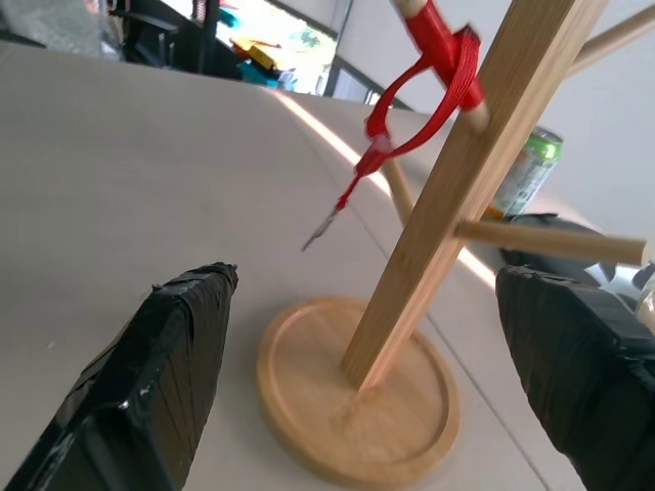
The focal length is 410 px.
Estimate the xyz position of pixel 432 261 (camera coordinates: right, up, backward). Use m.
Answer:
(0.044, -0.007, -0.163)

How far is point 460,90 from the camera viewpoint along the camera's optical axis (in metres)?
0.108

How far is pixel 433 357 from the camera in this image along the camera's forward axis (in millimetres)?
254

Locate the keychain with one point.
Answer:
[434,77]

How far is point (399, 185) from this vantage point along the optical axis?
19.4 cm

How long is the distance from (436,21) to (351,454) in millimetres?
181

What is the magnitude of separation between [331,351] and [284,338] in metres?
0.029

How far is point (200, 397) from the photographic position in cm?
7.6

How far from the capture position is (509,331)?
9.6 cm

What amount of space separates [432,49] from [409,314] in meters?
0.118

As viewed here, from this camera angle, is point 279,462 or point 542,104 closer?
point 542,104

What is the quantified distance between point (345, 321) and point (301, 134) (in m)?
0.332

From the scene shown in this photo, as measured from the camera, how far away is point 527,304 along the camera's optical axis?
87 mm

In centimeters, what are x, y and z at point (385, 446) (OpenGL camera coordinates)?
(3.1, -9.9, -19.8)

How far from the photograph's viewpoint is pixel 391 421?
8.24 inches

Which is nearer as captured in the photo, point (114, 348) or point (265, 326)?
point (114, 348)

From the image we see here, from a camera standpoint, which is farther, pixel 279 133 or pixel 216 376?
pixel 279 133

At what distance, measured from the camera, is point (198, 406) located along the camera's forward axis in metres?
0.075
